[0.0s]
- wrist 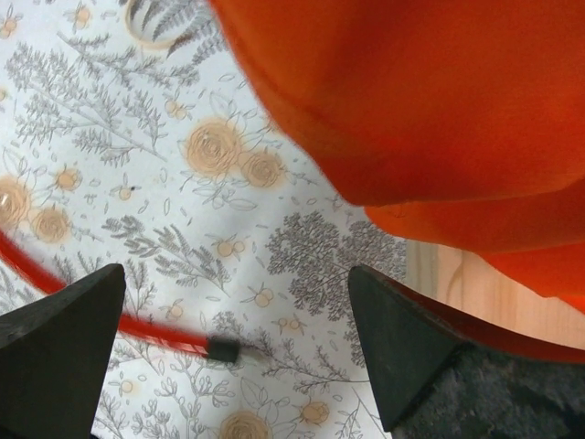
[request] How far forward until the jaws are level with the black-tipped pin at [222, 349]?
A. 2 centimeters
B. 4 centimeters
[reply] B
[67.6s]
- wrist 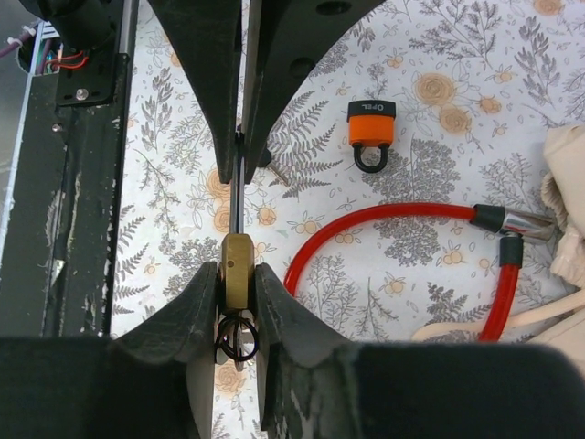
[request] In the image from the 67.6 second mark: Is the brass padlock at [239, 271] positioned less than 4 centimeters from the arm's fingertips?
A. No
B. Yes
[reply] B
